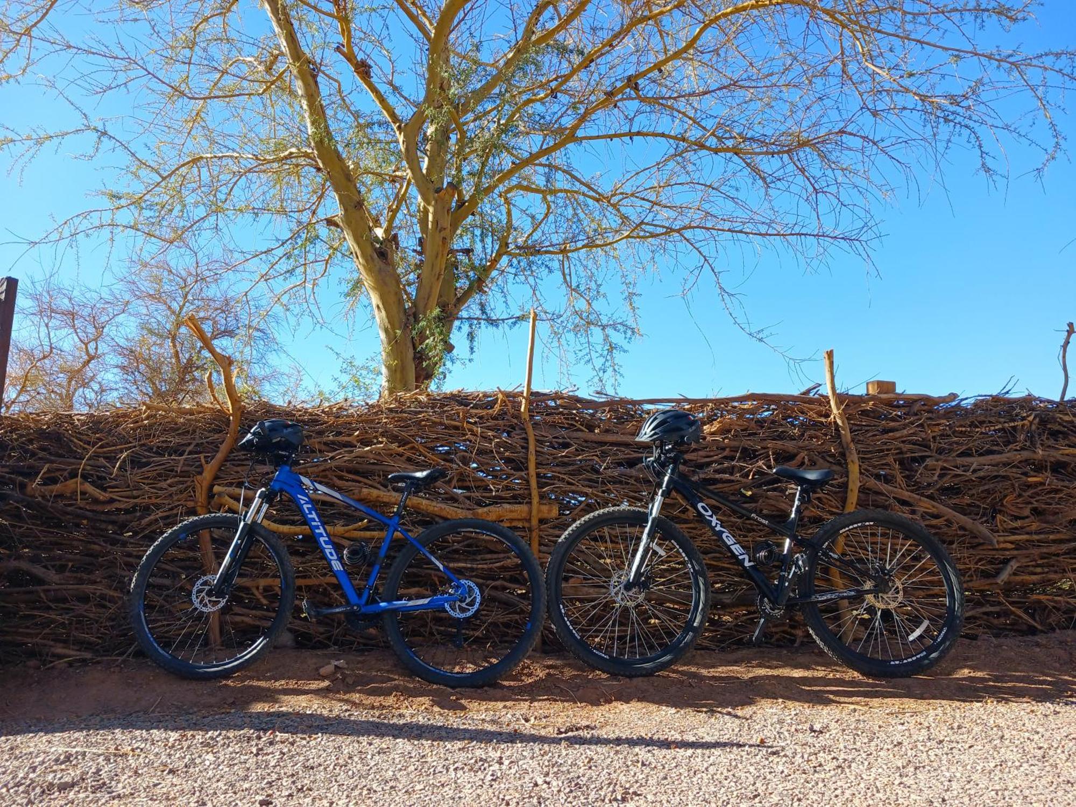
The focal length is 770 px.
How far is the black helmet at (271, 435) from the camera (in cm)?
419.1
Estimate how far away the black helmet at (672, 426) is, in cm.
421.1
